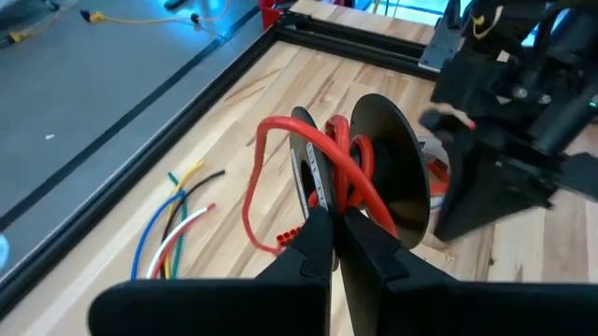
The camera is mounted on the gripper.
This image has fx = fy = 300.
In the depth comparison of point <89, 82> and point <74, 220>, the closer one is point <74, 220>.
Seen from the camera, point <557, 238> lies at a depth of 348 mm.
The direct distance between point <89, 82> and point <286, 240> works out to 2266 mm.
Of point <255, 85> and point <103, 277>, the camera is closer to point <103, 277>.
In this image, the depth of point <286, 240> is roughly 340 mm.
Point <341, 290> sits 322 mm from the camera.
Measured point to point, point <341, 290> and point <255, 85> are 369 mm apart.
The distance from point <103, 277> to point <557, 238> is 524 mm.
